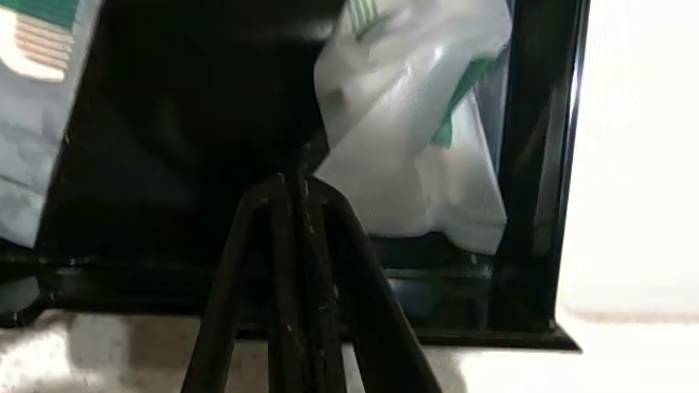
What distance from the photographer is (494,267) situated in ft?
0.643

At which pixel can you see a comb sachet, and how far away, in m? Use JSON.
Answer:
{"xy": [28, 46], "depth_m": 0.178}

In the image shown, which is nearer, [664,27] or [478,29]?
[478,29]

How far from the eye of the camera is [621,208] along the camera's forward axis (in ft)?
0.695

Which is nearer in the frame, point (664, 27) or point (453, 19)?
point (453, 19)

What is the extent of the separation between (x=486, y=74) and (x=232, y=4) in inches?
2.73

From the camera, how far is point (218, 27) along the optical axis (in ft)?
0.607

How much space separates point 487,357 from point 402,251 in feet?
0.149

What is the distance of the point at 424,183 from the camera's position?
0.571ft

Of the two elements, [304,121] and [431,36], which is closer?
[431,36]

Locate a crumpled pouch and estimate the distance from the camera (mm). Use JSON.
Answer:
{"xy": [416, 120], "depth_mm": 167}

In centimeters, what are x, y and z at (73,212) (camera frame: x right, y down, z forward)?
(-8.0, 0.4, 19.0)

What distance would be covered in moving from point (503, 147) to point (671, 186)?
0.180ft

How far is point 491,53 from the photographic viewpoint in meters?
0.172

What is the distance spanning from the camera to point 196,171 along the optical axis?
0.629 feet

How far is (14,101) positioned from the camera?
18.0cm

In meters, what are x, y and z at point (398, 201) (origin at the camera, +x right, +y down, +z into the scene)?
(0.011, 0.001, 0.174)

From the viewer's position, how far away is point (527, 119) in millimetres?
180

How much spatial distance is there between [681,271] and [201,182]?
14.0 centimetres
